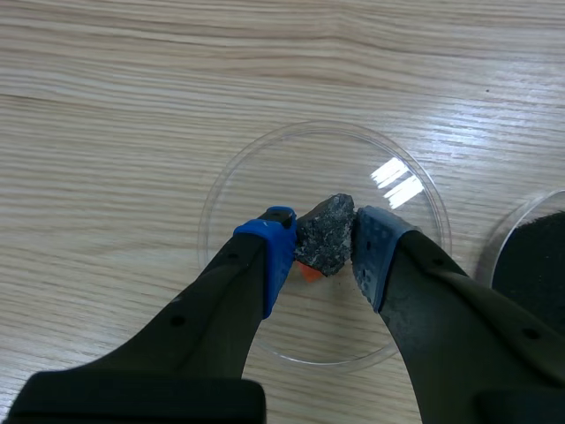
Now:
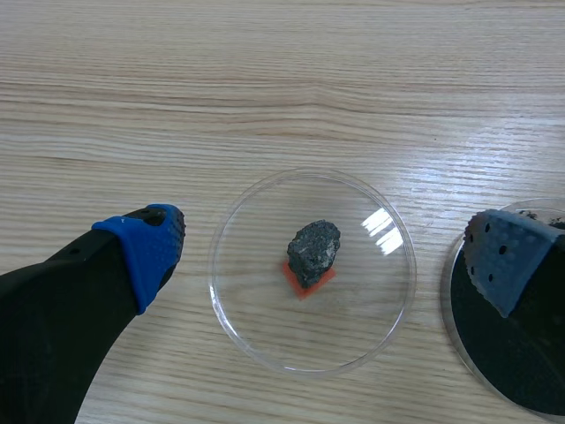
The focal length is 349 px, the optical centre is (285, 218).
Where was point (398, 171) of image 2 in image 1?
[436, 131]
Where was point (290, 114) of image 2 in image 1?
[304, 50]
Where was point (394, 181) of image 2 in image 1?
[430, 143]
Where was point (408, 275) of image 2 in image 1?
hidden
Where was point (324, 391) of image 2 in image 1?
[328, 388]
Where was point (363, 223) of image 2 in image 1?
[386, 195]
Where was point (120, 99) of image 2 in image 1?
[91, 22]
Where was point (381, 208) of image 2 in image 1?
[412, 177]
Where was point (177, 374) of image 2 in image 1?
hidden
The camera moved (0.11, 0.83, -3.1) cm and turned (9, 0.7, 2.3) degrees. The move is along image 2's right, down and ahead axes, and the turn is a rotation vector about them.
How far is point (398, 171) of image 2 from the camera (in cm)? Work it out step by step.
Match in image 1: (436, 131)
Lens distortion: small
With the camera's turn undone = (436, 131) rotated by (-9, -0.7, -2.3) degrees = (425, 182)
Parallax in x = 425 − 398 = 27 px
Pixels from centre = 425 − 285 = 140 px
Depth = (focal length × move right − pixels from centre × move ahead) / parallax = (349 × 0.11 − 140 × (-3.1)) / 27 = (38.39 − (-434)) / 27 = 472.39 / 27 = 17.5 cm
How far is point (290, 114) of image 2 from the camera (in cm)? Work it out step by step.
Match in image 1: (304, 50)
Lens distortion: small
With the camera's turn undone = (304, 50) rotated by (-9, -0.7, -2.3) degrees = (293, 113)
Parallax in x = 293 − 290 = 3 px, too small to triangulate
Depth ≈ 18.7 cm
